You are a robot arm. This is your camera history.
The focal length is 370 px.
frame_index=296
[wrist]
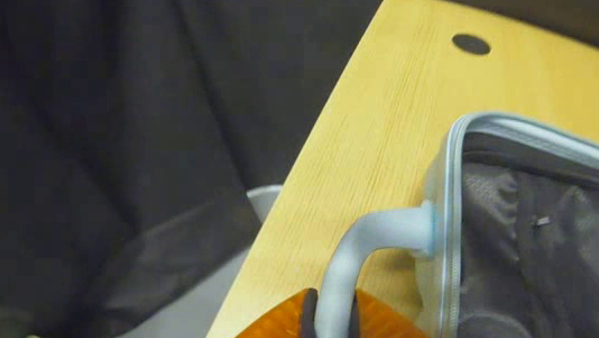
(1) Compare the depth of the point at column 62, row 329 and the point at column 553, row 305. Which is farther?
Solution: The point at column 62, row 329
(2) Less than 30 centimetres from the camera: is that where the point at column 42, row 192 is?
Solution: No
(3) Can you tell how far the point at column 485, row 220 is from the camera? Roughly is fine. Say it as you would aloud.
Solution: Twenty-three centimetres
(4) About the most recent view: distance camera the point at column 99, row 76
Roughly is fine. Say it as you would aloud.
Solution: Forty-eight centimetres
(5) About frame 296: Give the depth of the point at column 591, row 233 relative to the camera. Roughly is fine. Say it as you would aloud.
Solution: Twenty centimetres
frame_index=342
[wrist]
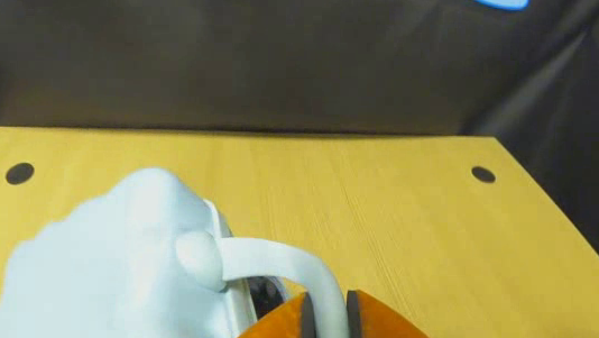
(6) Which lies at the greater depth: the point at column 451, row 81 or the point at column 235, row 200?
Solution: The point at column 451, row 81
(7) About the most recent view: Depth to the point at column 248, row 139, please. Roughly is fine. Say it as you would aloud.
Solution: Sixty-three centimetres
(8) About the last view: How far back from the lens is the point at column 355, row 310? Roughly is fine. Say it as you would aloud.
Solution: Thirteen centimetres
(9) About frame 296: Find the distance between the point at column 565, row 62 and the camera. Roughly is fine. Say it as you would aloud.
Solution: Thirty-nine centimetres
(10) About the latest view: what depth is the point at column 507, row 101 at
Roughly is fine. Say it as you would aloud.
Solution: Seventy-five centimetres
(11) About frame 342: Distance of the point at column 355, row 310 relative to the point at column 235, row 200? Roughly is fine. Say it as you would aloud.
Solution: Forty centimetres
